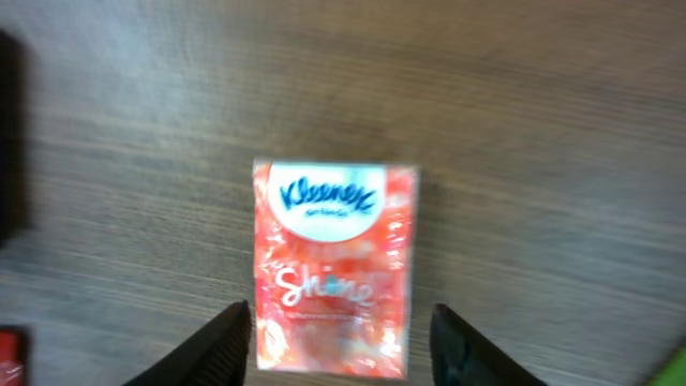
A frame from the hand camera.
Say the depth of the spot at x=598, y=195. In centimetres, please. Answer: 13.5 cm
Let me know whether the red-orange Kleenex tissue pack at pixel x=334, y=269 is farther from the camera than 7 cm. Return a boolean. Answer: True
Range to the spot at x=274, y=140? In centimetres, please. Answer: 13.8 cm
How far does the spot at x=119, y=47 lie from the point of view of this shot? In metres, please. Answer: 0.136 m
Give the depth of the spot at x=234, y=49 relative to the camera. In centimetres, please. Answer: 13.4 cm
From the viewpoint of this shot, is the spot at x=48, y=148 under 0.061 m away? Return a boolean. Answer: False
